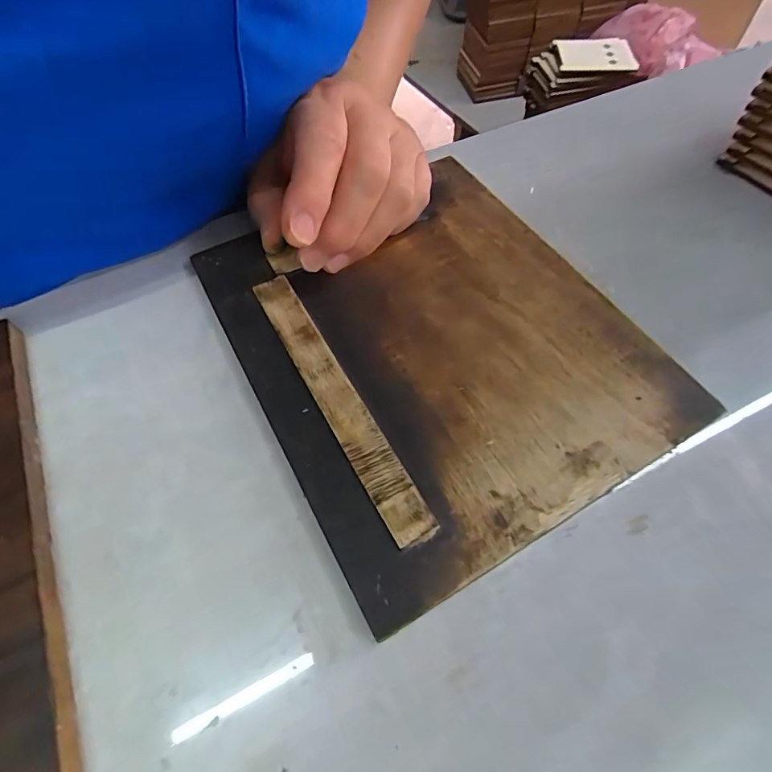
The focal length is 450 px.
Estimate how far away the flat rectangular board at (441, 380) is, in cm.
20.0
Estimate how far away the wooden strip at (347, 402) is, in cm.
18.5
